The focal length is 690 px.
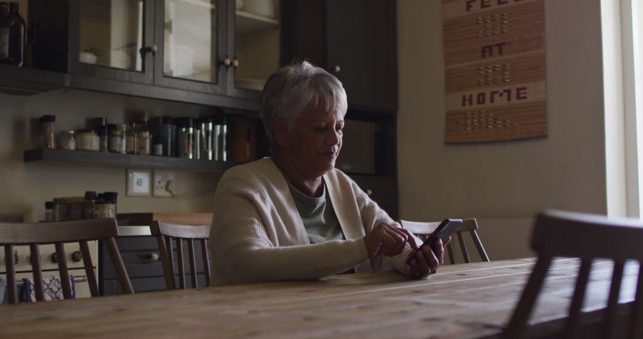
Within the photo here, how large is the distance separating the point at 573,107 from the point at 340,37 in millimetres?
1221

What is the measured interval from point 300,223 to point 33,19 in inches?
73.3

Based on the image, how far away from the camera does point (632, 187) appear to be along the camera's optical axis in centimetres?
319

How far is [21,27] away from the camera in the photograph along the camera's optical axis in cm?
275

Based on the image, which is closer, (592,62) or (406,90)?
(592,62)

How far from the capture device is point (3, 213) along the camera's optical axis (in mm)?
2830

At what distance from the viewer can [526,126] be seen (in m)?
3.37

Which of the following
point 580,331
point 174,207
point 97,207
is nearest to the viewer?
point 580,331

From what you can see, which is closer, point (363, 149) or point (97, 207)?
point (97, 207)

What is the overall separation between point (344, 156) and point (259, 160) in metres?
1.85

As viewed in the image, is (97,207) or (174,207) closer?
(97,207)

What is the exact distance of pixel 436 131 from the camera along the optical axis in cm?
377

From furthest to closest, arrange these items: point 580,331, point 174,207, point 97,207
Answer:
point 174,207
point 97,207
point 580,331

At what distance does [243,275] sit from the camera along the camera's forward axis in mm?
1459

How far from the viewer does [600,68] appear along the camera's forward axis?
10.3 feet

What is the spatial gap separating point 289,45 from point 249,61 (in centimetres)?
30

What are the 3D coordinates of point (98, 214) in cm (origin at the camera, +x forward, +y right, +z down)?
(281, -91, 18)

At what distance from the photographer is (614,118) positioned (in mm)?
3160

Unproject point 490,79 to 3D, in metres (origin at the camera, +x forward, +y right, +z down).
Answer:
(3.50, 0.86, -0.46)

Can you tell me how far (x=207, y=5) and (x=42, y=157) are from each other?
1041 mm

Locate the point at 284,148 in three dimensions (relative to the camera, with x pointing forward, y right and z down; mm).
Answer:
(1878, -100, -56)

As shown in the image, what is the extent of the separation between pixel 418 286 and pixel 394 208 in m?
2.58

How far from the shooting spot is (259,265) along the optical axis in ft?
4.72
